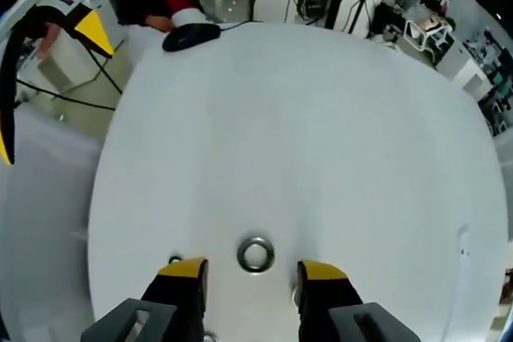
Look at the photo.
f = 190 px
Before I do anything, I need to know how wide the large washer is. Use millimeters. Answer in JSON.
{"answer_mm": 34}
